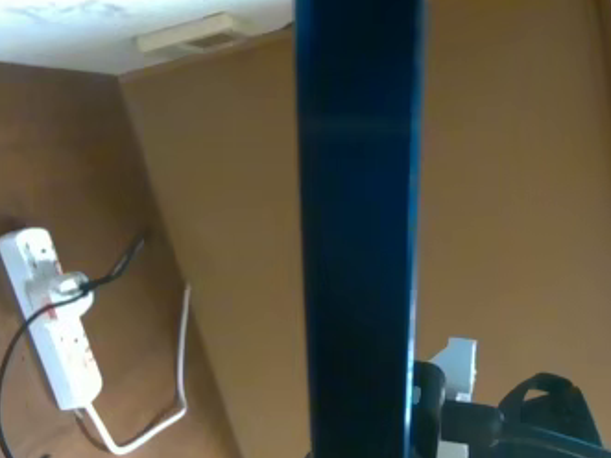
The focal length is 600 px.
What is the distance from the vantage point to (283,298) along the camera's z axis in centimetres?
107.2

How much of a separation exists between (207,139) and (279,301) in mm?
303

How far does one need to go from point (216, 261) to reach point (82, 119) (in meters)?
0.318

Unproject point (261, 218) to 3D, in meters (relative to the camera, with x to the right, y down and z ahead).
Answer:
(-0.072, -0.016, 1.054)

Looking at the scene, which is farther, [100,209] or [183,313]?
[183,313]

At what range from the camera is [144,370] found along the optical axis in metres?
0.896

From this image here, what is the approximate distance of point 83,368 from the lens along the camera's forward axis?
72.0 cm

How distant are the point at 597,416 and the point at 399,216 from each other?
3.523 ft

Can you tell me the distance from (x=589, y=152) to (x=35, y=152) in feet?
2.547

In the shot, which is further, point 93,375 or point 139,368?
point 139,368

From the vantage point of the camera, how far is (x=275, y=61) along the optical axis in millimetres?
999

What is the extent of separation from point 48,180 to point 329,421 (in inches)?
31.82

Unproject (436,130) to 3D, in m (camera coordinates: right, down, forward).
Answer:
(0.207, -0.154, 0.933)

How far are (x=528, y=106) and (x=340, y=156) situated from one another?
933mm

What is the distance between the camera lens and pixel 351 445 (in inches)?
2.31

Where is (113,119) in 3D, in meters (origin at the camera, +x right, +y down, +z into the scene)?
(-0.298, -0.171, 1.004)

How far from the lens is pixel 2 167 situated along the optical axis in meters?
0.722

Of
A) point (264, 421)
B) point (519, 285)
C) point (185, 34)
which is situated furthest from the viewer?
point (264, 421)

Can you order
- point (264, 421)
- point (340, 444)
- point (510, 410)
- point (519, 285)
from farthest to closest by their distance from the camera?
1. point (264, 421)
2. point (519, 285)
3. point (510, 410)
4. point (340, 444)

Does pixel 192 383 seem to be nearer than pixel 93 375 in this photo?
No

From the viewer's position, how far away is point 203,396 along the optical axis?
1.060m

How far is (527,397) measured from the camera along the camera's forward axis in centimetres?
29.8

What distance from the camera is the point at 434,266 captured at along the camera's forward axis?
3.180 feet
